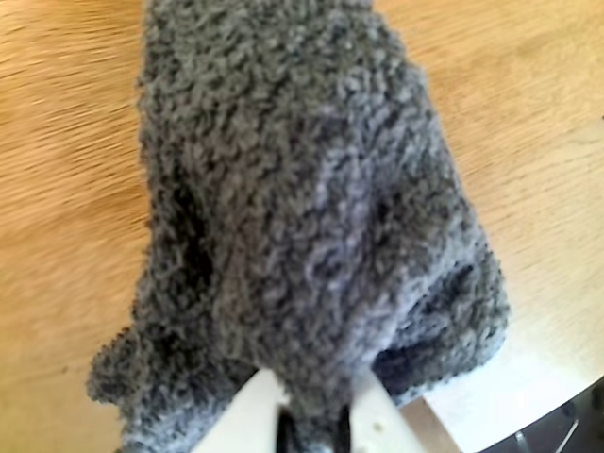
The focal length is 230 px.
[INFO] the surface at (67,432) z distance from camera: 16.6 centimetres
